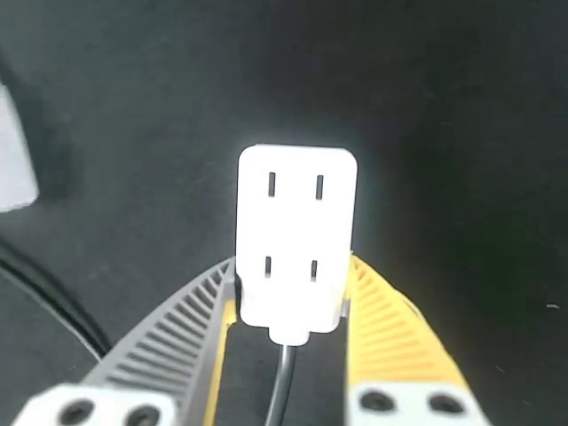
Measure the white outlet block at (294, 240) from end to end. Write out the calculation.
True span ≈ 6.0 cm
Opposite edges: (290, 345), (298, 146)
Span in pixels = √((298 − 290)² + (345 − 146)²) = 199 px
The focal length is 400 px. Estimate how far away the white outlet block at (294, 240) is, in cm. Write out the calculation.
Depth = focal length × true span / span in pixels = 400 × 6.0 / 199 = 12.1 cm
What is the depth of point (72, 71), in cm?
16.2
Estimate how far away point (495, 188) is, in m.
0.17
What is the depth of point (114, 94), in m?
0.16
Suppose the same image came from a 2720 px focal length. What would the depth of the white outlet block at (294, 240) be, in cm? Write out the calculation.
Depth = focal length × true span / span in pixels = 2720 × 6.0 / 199 = 82.0 cm
